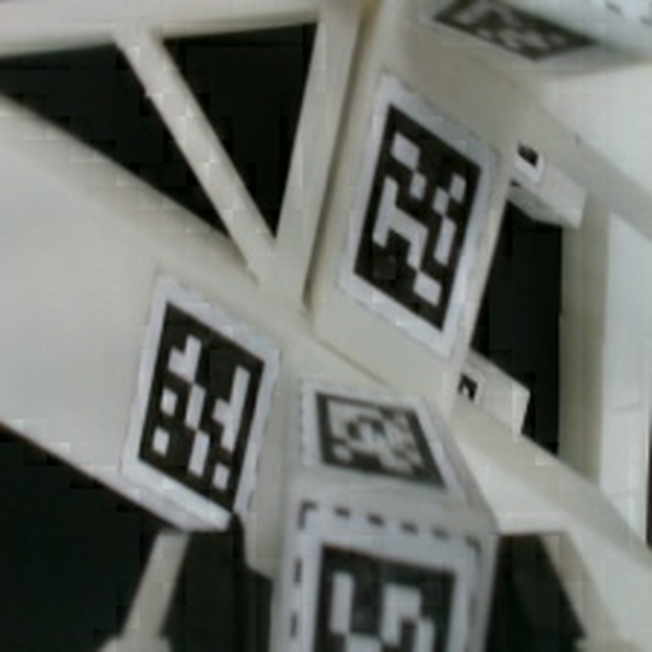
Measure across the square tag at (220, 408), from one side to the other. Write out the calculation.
True size: about 2.6 cm
Edge pixels: (138, 392), (266, 418)
Apparent size = sqrt((266 - 138)^2 + (418 - 392)^2) = 131 px
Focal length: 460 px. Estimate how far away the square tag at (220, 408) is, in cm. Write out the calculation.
Depth = focal length * true size / apparent size = 460 * 2.6 / 131 = 9.1 cm
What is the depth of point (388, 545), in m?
0.061
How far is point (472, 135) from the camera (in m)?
0.090
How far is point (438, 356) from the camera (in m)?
0.095
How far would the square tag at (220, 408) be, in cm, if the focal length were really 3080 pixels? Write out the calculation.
Depth = focal length * true size / apparent size = 3080 * 2.6 / 131 = 61.1 cm
